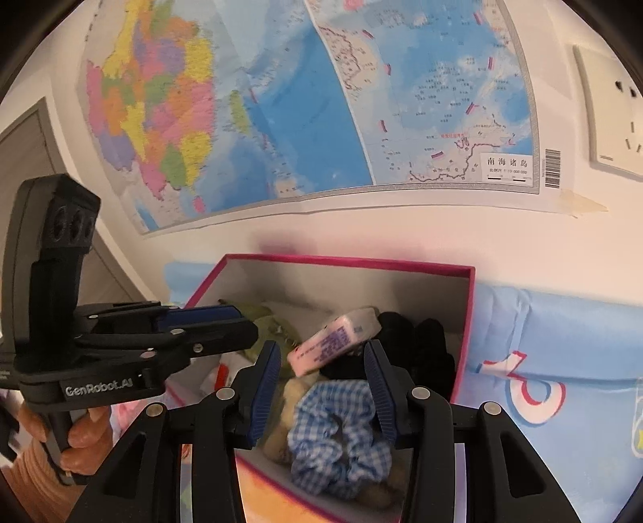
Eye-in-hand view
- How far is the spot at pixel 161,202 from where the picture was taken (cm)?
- 39.5 centimeters.
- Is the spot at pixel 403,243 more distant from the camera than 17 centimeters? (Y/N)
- Y.
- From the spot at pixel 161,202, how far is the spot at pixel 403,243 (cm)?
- 45.0 centimeters.
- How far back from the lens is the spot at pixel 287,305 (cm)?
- 33.5 centimeters.
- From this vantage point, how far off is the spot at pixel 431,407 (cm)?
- 6.8 centimeters.
